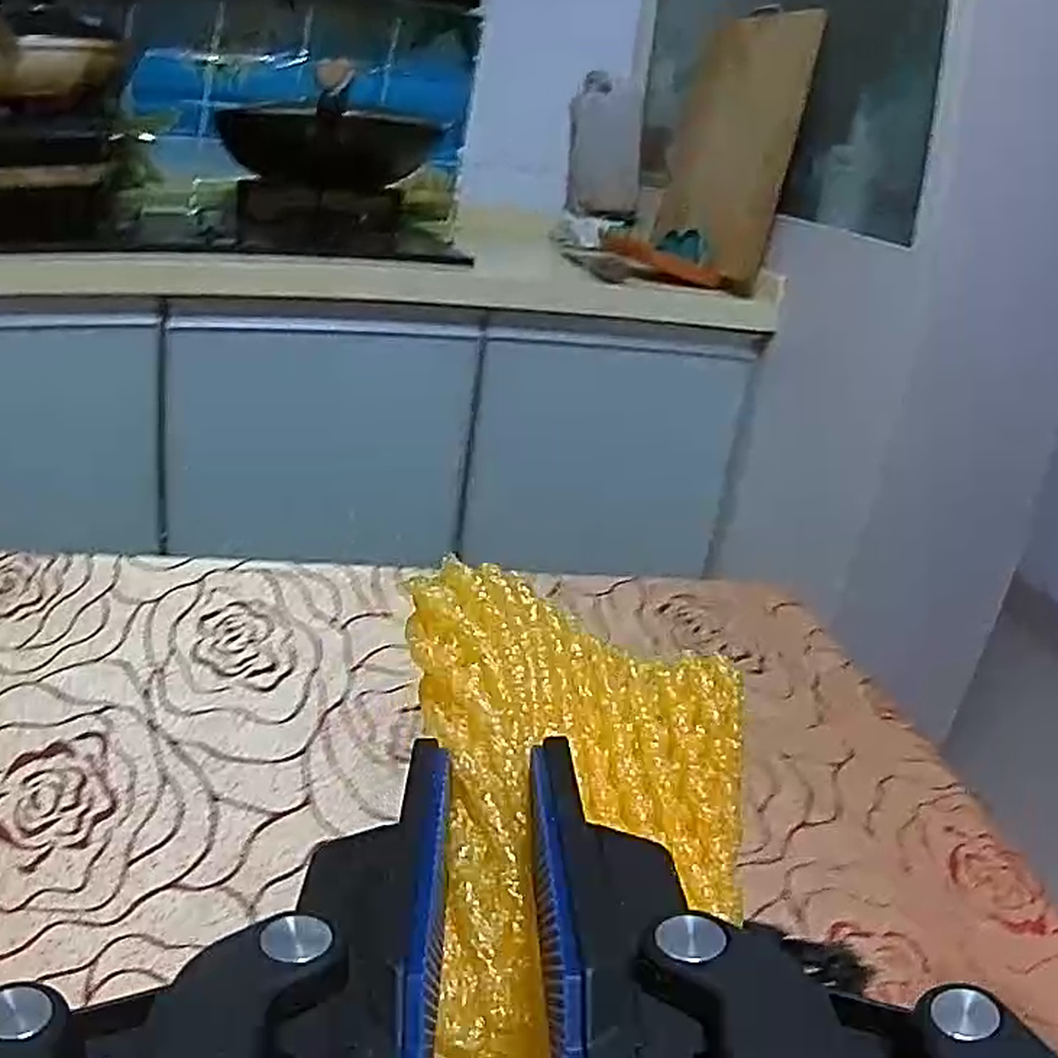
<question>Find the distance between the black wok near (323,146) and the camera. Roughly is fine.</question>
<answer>about 100 cm</answer>
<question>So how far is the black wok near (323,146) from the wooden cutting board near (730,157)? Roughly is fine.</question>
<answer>about 54 cm</answer>
